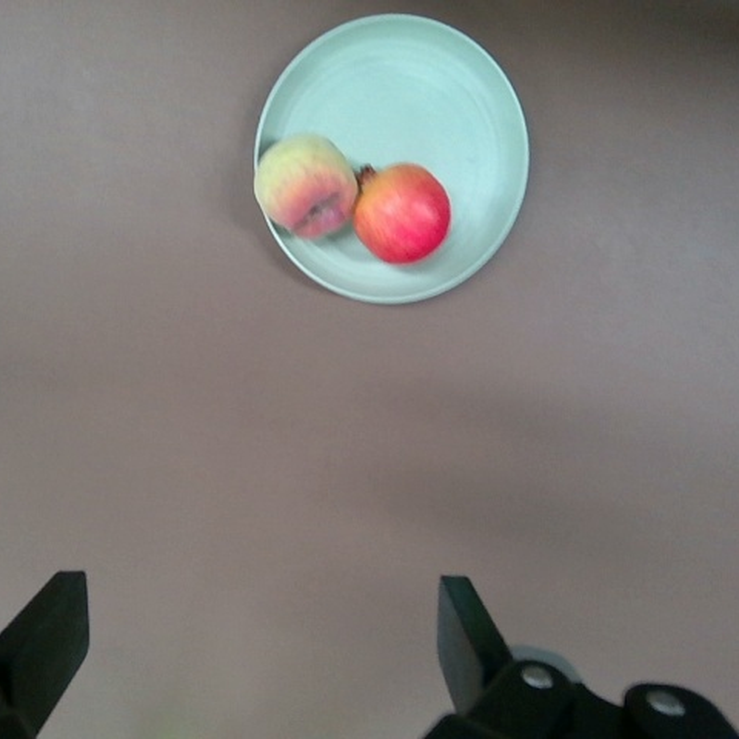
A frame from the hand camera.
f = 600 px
1. What gripper opening do I need for the apple?
Options: 7.6 centimetres | 5.2 centimetres | 3.5 centimetres
7.6 centimetres
2. From the camera, how far is the apple?
Options: 22.3 centimetres | 46.0 centimetres
46.0 centimetres
3. Next, the distance between the apple located at (x=401, y=213) and the green plate located at (x=425, y=86).
Options: 5.8 centimetres | 12.4 centimetres
12.4 centimetres
